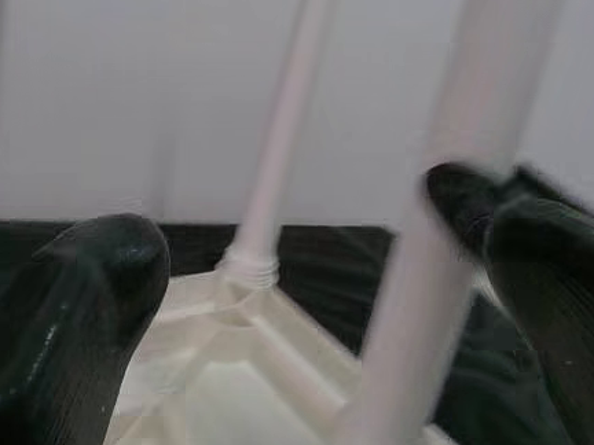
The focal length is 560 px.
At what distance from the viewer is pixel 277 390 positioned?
423 millimetres

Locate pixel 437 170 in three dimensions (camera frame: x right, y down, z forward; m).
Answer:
(0.049, -0.018, 0.196)

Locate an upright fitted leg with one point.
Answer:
(440, 278)

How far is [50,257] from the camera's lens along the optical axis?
0.245 feet

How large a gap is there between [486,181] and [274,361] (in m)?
0.292

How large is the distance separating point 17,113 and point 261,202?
0.933 feet

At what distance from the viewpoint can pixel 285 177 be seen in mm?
448

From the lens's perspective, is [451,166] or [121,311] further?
[451,166]

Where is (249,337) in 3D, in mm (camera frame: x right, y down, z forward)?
(-39, 93, 459)

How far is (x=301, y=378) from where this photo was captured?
1.404 feet

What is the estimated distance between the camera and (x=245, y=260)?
48.4 cm

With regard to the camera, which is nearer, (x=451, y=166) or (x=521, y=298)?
(x=521, y=298)

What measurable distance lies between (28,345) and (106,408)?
0.025 metres

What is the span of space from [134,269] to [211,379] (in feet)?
1.152

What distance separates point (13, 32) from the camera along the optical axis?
51.6 cm

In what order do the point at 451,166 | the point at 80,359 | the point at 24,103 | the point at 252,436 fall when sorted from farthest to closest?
the point at 24,103, the point at 252,436, the point at 451,166, the point at 80,359

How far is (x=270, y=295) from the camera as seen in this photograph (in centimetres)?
48.4

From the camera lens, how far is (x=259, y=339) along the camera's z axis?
18.02 inches
